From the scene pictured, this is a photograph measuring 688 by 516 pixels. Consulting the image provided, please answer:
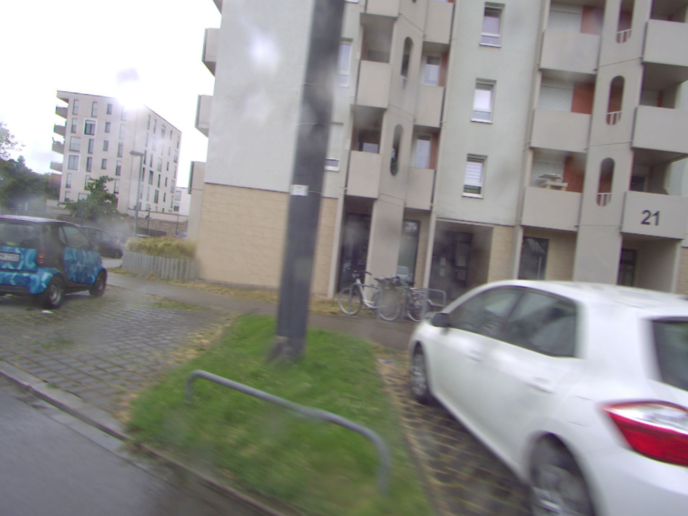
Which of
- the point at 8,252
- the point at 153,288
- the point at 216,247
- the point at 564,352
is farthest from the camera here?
the point at 216,247

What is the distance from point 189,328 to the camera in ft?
25.5

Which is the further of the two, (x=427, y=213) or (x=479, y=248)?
(x=479, y=248)

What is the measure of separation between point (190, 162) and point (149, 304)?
10354 mm

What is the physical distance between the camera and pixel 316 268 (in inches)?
218

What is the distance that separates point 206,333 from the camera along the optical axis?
24.5ft

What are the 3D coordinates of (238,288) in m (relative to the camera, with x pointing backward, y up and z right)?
(-14.20, -0.93, -3.28)

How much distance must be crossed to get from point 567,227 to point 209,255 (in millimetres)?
12234

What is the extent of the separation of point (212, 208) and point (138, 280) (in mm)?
3165

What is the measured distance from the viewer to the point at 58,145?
247ft

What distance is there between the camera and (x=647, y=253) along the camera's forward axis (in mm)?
16050

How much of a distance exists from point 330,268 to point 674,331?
1275cm

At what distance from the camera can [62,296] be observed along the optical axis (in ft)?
27.7

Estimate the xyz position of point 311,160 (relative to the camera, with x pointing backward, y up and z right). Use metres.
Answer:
(-5.34, 1.09, -0.37)

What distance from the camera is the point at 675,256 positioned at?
14.5m

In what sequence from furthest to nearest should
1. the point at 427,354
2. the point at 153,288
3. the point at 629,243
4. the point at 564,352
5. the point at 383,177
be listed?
the point at 629,243 > the point at 383,177 > the point at 153,288 > the point at 427,354 > the point at 564,352

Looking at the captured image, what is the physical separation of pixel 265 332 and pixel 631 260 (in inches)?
592

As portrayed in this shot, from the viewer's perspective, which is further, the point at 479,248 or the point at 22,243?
the point at 479,248

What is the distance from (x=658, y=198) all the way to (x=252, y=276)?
13.3 metres

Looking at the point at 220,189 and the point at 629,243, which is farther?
the point at 629,243

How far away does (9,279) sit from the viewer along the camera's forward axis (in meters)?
7.84

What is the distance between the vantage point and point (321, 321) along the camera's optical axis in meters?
9.65

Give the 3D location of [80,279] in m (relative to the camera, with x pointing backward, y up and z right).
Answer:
(-9.18, -0.43, -5.24)
